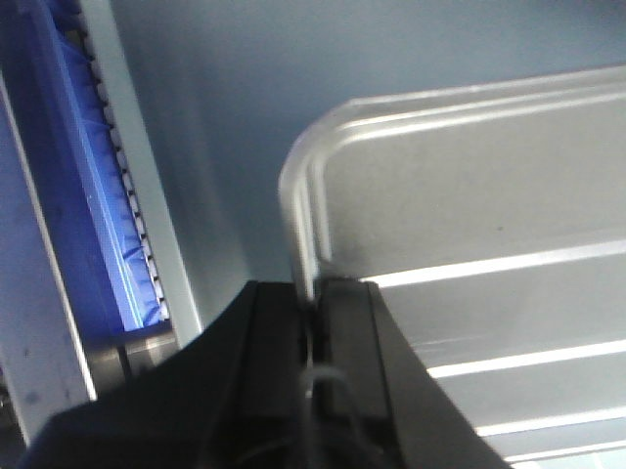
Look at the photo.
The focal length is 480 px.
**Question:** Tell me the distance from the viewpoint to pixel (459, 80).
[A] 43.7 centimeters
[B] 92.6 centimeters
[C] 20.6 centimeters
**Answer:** C

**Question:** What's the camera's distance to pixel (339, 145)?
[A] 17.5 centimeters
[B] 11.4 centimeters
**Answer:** B

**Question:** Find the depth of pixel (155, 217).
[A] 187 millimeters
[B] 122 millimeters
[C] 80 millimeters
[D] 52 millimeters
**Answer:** A

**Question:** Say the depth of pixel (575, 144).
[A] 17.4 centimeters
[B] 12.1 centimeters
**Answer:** B

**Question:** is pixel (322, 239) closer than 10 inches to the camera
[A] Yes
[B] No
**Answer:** A

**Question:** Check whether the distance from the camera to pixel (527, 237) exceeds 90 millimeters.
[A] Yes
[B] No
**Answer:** A

